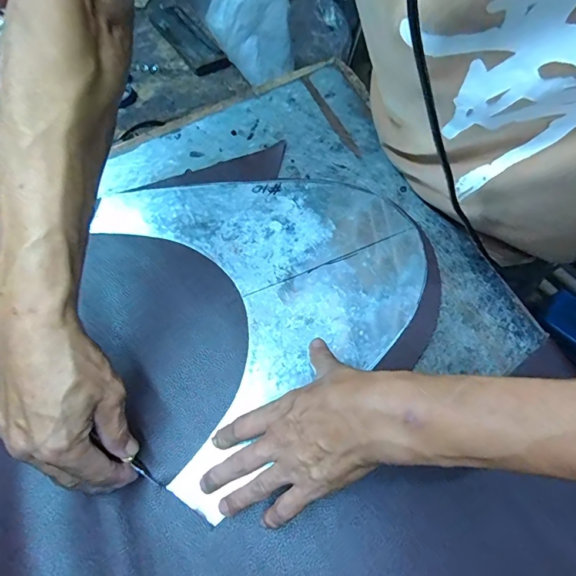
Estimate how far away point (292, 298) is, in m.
0.408
